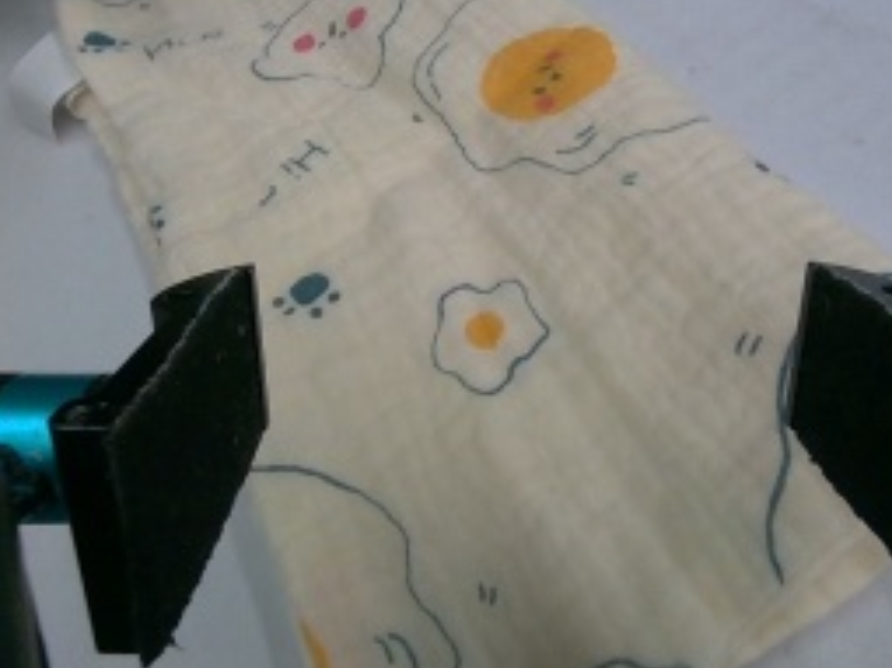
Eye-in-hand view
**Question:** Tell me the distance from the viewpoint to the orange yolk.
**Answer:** 20.1 centimeters

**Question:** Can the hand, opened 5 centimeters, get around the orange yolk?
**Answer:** yes

